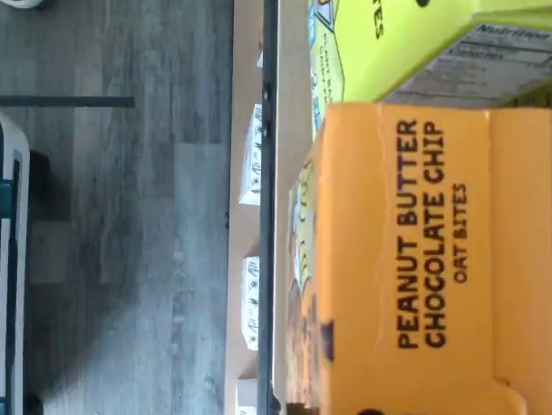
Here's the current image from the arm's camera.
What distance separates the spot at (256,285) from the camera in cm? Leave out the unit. 71.8
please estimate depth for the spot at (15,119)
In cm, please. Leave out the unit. 96.2
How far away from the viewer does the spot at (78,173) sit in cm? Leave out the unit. 96.0
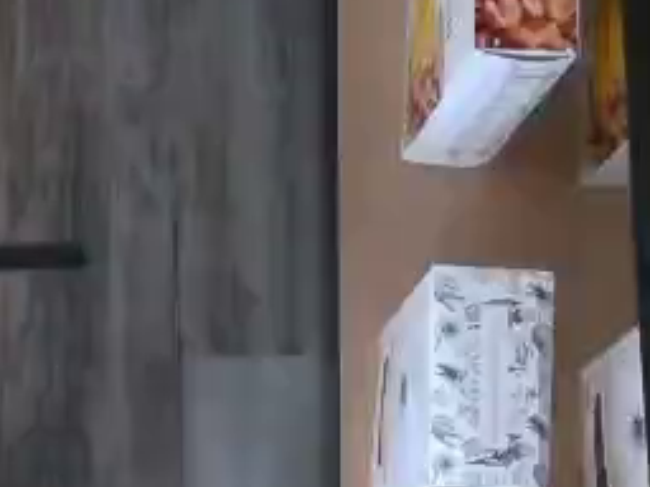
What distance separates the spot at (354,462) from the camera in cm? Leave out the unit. 96.1
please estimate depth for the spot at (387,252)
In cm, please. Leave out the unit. 99.6
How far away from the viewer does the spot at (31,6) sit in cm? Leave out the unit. 109.6
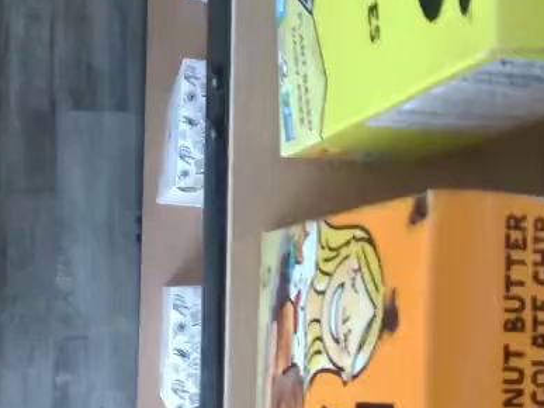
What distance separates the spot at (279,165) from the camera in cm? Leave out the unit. 30.5
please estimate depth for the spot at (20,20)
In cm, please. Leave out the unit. 100.2
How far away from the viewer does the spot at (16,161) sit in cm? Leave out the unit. 98.4
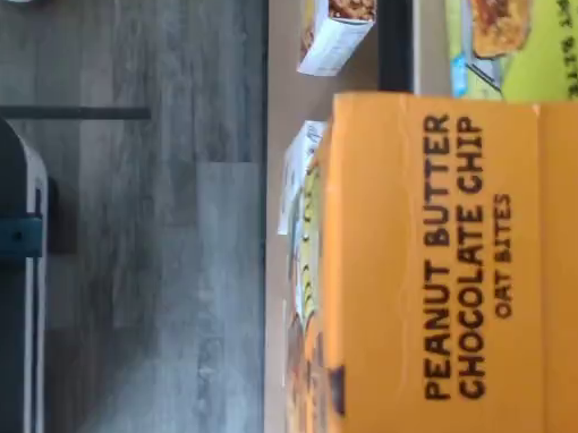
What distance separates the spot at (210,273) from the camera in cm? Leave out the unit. 101.6
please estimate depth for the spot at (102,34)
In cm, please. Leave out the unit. 104.1
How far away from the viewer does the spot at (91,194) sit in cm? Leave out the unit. 100.7
